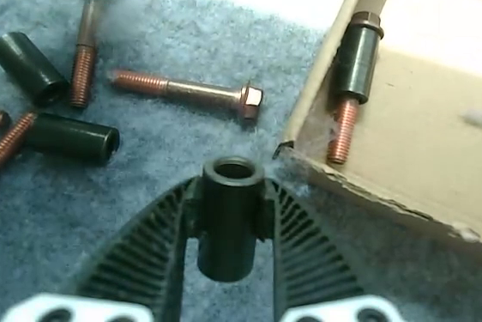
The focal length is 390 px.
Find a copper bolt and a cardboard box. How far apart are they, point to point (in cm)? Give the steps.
Copper bolt: at (244, 100), depth ≈ 17.8 cm
Cardboard box: at (430, 163), depth ≈ 18.8 cm
Offset in the image plane ≈ 9.5 cm
Depth offset = 18.8 − 17.8 = 1.0 cm
Distance = √(offset in the image plane² + depth offset²) = √(9.5² + 1.0²) = 9.6 cm
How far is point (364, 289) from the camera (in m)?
0.08
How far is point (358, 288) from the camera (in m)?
0.08
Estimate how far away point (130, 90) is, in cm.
18.9
